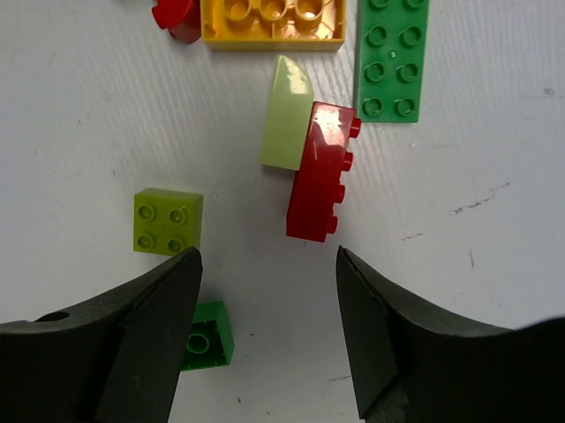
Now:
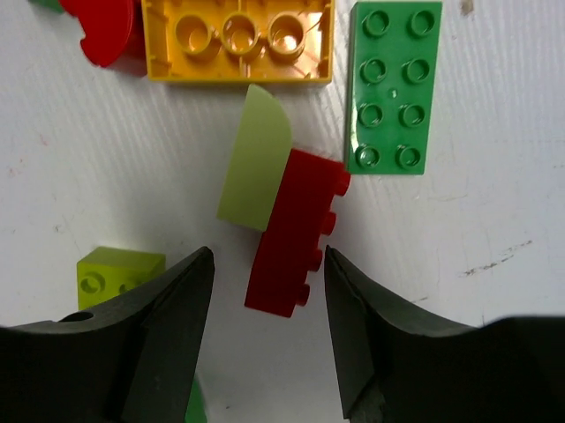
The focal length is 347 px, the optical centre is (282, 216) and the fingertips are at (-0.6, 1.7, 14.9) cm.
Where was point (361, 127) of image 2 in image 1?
[367, 82]
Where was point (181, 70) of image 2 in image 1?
[225, 34]
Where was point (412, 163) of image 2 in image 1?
[408, 112]
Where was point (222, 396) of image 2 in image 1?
[248, 323]
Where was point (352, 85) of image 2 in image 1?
[360, 48]
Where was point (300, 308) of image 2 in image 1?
[331, 235]
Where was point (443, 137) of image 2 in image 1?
[433, 94]
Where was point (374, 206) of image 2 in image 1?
[379, 151]
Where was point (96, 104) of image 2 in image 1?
[152, 67]
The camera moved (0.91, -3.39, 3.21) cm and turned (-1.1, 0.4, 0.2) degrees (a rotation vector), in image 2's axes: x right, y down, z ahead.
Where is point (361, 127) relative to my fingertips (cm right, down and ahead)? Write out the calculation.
In image 1: (367, 82)
Lens distortion: small
With the camera's turn undone = (367, 82) rotated by (1.1, -0.4, -0.2) degrees = (365, 74)
Shift in y = 74 - 127 = -53 px
Pixels from centre = 74 - 216 = -142 px
Depth = (focal length * move down - pixels from centre * move ahead) / shift = (347 * (-3.39) - (-142) * 3.21) / (-53) = (-1176.33 - (-455.82)) / (-53) = -720.51 / (-53) = 13.6 cm
Right of the camera = (x - centre x) * depth / focal length = (361 - 282) * 13.6 / 347 = 3.1 cm
Down from the camera = (y - centre y) * depth / focal length = (127 - 216) * 13.6 / 347 = -3.5 cm
From the fingertips = (right, down, depth) - fingertips = (3.1, -3.5, 13.6) - (-0.6, 1.7, 14.9) = (3.7, -5.2, -1.3) cm
Between the fingers? no
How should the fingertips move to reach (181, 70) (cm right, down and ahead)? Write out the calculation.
In image 1: (225, 34)
Lens distortion: small
With the camera's turn undone = (225, 34) rotated by (1.1, -0.4, -0.2) degrees = (221, 25)
Shift in y = 25 - 70 = -45 px
Pixels from centre = 25 - 216 = -191 px
Depth = (focal length * move down - pixels from centre * move ahead) / shift = (347 * (-3.39) - (-191) * 3.21) / (-45) = (-1176.33 - (-613.11)) / (-45) = -563.22 / (-45) = 12.5 cm
Right of the camera = (x - centre x) * depth / focal length = (181 - 282) * 12.5 / 347 = -3.6 cm
Down from the camera = (y - centre y) * depth / focal length = (70 - 216) * 12.5 / 347 = -5.3 cm
From the fingertips = (right, down, depth) - fingertips = (-3.6, -5.3, 12.5) - (-0.6, 1.7, 14.9) = (-3.0, -7.0, -2.4) cm
Between the fingers? no
